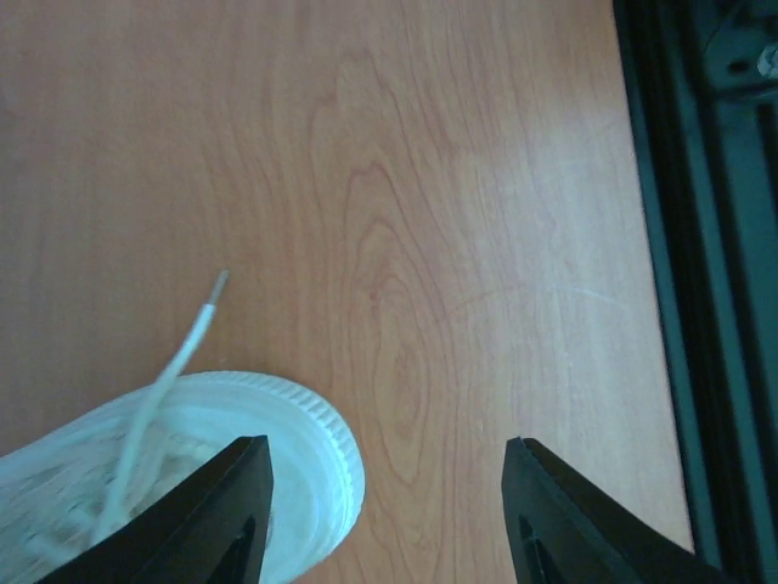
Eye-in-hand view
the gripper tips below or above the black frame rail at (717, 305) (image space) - Below.
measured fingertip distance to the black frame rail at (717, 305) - 8.7in.
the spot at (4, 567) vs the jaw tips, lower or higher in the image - Lower.
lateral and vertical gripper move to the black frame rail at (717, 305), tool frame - Right 6.6in; down 1.3in.
